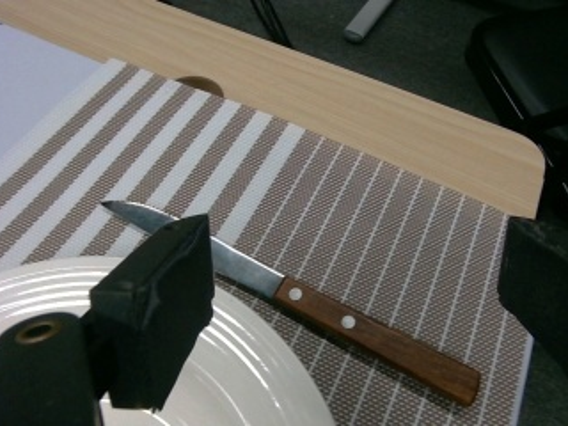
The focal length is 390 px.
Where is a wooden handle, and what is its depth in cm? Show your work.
Location: (449, 377)
Opposite edges: (277, 291), (477, 391)
Size in the image = √((477 − 277)² + (391 − 291)²) = 224 px
Real size ≈ 9.6 cm
Depth = focal length × real size / size in the image = 390 × 9.6 / 224 = 16.7 cm
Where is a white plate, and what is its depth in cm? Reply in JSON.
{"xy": [245, 386], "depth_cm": 14.1}
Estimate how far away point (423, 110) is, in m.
0.29
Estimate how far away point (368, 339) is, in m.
0.17
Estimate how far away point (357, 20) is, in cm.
124.7
